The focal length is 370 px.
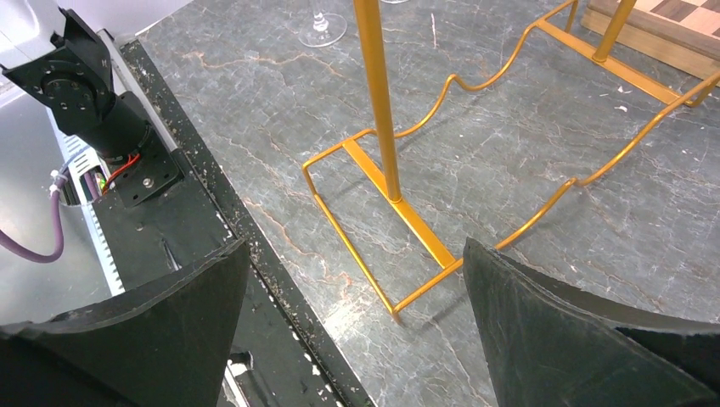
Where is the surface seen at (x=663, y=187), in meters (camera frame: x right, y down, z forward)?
(0.260, -0.015, 0.309)

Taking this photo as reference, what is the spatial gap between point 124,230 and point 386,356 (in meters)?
0.31

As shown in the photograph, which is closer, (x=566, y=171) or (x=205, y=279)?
(x=205, y=279)

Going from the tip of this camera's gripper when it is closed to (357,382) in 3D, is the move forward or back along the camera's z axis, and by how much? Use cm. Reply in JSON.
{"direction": "forward", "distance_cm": 13.3}

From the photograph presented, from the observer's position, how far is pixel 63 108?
34.8cm

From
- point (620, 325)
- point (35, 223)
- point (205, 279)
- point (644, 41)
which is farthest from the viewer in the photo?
point (35, 223)

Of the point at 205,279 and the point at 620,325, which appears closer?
the point at 620,325

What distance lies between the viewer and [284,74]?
1.552 feet

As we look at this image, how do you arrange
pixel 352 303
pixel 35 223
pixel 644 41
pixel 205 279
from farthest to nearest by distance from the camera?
pixel 35 223 → pixel 644 41 → pixel 352 303 → pixel 205 279

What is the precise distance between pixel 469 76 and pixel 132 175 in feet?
1.32

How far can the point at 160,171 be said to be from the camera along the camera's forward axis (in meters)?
0.42

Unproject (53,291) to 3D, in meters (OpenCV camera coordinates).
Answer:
(-0.313, 0.089, 0.373)

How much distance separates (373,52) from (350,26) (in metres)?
0.37

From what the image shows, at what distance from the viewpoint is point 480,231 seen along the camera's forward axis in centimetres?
32.1

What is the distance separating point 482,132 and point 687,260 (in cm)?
19.5

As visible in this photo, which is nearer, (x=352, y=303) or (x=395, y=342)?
(x=395, y=342)

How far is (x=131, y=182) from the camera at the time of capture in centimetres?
41.9

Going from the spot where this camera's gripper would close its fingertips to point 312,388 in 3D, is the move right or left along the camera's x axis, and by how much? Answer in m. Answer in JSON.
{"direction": "left", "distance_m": 0.034}

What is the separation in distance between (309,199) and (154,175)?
191 millimetres

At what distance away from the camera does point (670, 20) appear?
36.2cm

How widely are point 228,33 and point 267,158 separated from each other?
26.2cm

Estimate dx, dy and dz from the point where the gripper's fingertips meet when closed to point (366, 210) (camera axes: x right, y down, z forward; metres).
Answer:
(0.009, -0.012, 0.203)

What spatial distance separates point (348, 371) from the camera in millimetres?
287

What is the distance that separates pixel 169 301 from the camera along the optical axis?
87mm

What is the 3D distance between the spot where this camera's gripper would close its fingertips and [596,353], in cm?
9.5

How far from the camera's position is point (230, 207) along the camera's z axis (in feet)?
1.27

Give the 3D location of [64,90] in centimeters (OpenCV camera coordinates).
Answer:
(-27.2, -10.6, 33.6)
